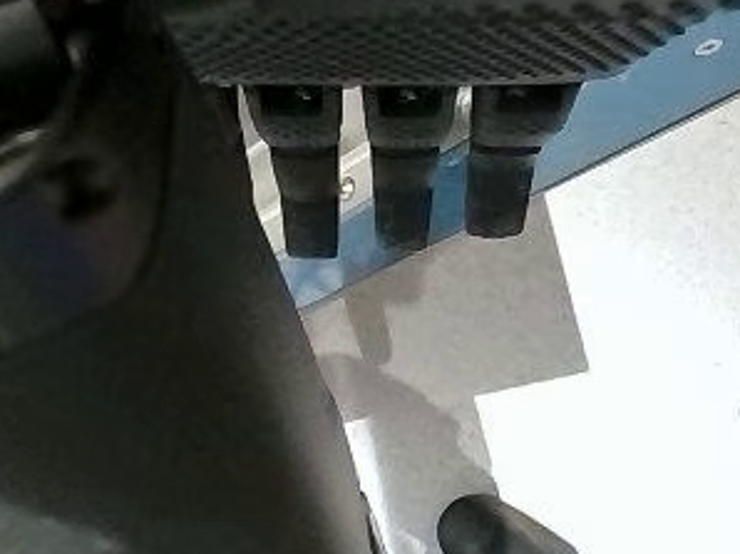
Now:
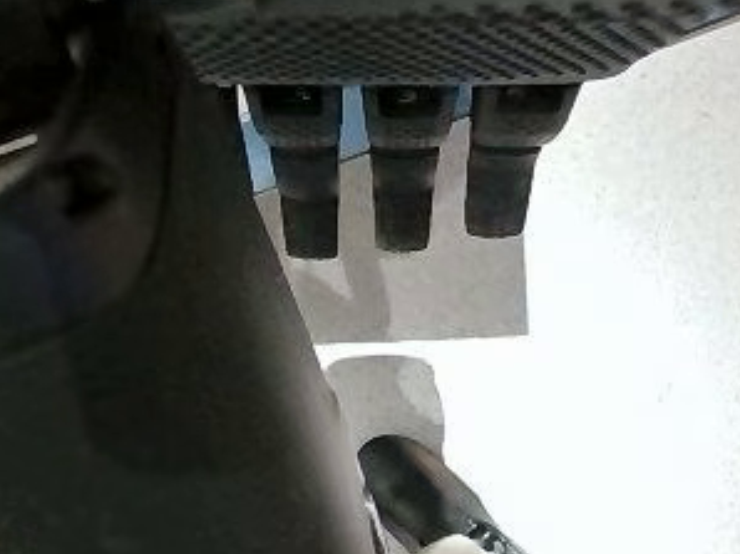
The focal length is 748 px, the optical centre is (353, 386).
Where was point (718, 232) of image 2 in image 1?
out of view
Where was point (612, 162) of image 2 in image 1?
[638, 185]
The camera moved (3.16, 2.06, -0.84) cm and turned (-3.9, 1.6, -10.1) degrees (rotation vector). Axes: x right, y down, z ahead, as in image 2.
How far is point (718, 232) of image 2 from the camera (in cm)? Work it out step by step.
Match in image 1: out of view, so can't triangulate
Depth ≈ 59.6 cm
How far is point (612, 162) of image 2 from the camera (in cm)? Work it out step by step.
Match in image 1: (638, 185)
Lens distortion: small
Corrected for the turn = (638, 185) rotated by (3.9, -1.6, 10.1) degrees = (655, 184)
Parallax in x = 655 − 612 = 43 px
Pixels from centre = 655 − 353 = 302 px
Depth = (focal length × move right − pixels from centre × move ahead) / parallax = (748 × 3.16 − 302 × (-0.84)) / 43 = (2363.68 − (-253.68)) / 43 = 2617.36 / 43 = 60.9 cm
